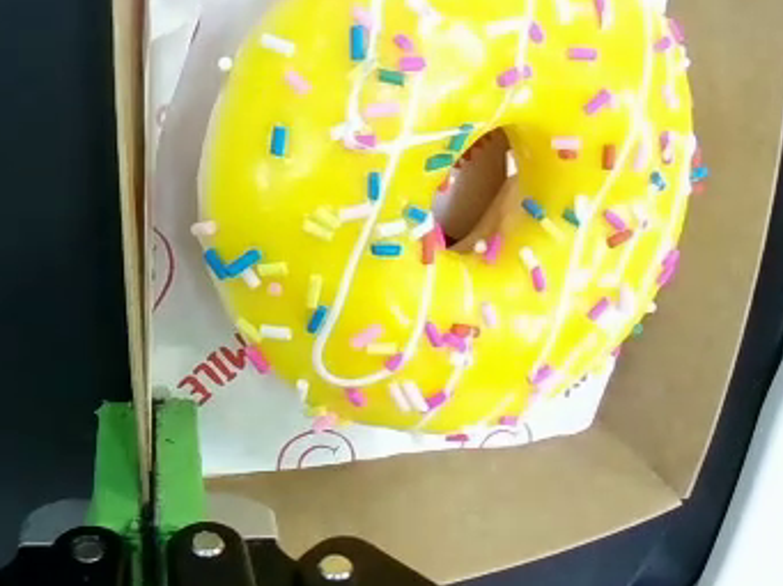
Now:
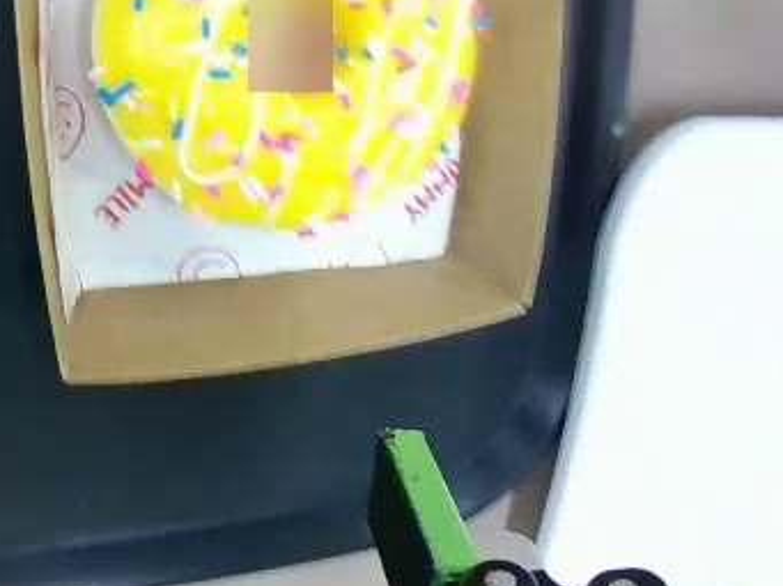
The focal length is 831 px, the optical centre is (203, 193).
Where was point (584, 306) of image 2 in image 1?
[730, 469]
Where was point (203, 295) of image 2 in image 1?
[307, 486]
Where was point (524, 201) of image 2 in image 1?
[706, 377]
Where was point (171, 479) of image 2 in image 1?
out of view
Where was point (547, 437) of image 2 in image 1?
out of view
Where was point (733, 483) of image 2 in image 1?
out of view
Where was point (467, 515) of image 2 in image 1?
out of view
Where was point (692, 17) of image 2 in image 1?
out of view
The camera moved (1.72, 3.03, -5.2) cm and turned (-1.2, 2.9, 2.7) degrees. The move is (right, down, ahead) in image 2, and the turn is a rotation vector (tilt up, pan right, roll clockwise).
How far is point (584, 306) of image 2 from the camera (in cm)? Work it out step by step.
Match in image 1: (730, 469)
Lens distortion: too large to triangulate
Estimated depth ≈ 25.7 cm
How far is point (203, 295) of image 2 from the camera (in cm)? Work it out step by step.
Match in image 1: (307, 486)
Lens distortion: too large to triangulate
Estimated depth ≈ 22.2 cm
